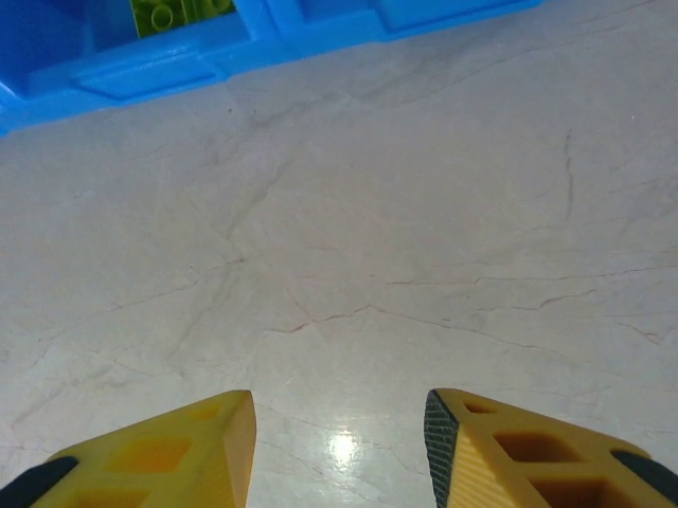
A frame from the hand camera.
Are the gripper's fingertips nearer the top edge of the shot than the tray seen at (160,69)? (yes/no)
No
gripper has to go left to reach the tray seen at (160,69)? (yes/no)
Yes
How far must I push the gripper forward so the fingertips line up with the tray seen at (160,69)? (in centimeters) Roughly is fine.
About 15 cm
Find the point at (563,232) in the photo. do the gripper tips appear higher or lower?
Lower
